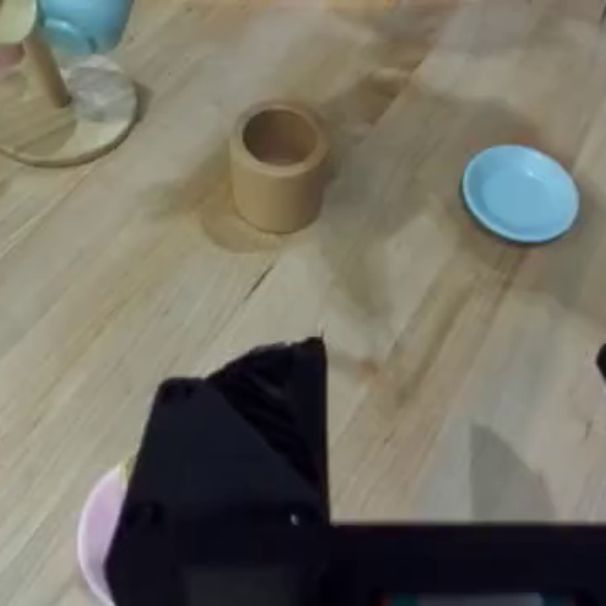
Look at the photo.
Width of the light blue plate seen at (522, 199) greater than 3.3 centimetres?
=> yes
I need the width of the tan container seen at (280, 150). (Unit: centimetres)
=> approximately 5.4 centimetres
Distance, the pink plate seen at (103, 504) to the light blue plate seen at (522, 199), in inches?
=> approximately 12.6 inches
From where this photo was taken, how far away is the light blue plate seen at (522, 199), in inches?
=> approximately 16.4 inches
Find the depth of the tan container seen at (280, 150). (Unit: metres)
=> approximately 0.388 metres
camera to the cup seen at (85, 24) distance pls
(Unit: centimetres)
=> approximately 32.8 centimetres
